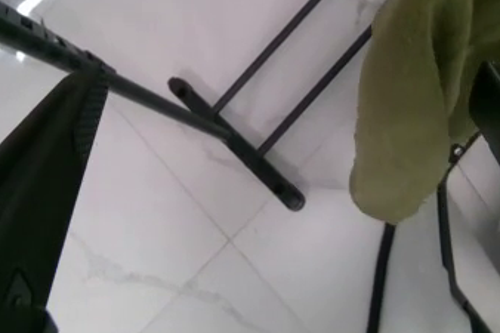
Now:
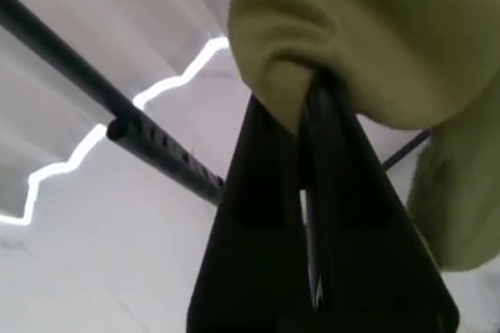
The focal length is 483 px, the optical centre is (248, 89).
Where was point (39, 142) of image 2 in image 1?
out of view
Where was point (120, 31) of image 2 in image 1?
out of view
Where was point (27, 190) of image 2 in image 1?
out of view
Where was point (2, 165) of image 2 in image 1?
out of view
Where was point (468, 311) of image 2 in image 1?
hidden
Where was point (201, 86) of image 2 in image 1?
out of view
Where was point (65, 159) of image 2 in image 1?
out of view
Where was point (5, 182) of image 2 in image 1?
out of view
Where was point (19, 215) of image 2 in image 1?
out of view
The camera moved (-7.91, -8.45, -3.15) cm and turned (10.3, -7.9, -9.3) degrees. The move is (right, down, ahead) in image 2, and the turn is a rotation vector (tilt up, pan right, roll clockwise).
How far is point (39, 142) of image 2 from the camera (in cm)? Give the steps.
In image 1: out of view, so can't triangulate
Depth by eye ≈ 132.1 cm
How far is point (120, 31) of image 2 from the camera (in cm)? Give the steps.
In image 1: out of view, so can't triangulate
Depth by eye ≈ 121.6 cm
